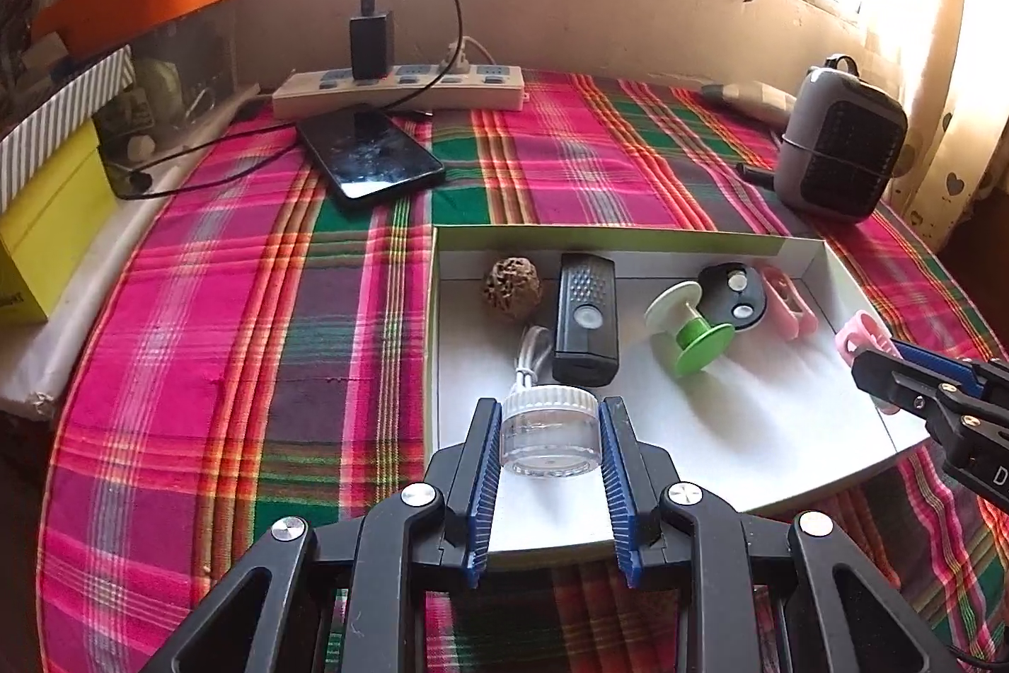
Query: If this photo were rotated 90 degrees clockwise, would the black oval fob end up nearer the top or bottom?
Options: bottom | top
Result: bottom
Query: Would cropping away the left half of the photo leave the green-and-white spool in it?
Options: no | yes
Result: yes
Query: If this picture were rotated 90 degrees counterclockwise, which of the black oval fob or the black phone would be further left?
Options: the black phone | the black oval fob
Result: the black phone
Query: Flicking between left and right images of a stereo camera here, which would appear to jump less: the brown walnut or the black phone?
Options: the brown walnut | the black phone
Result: the black phone
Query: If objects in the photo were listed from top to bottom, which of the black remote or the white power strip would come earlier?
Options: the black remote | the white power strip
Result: the white power strip
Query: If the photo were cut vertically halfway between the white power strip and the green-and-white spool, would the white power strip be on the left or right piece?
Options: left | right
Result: left
